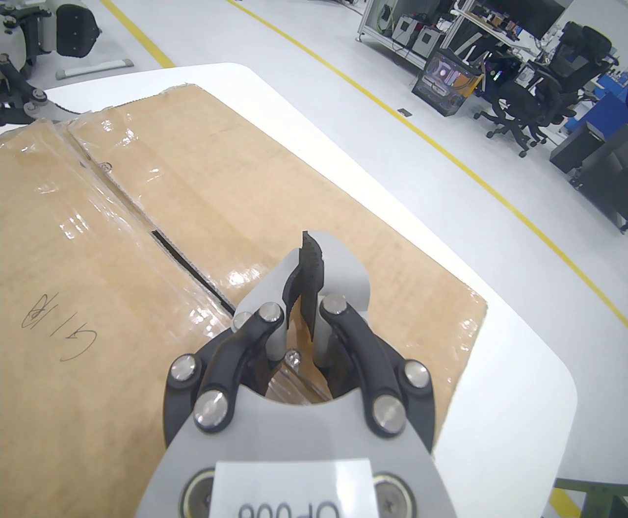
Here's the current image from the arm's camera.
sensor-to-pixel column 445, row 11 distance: 253.4 cm.
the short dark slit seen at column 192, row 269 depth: 12.5 cm.
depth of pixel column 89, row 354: 9.7 cm.
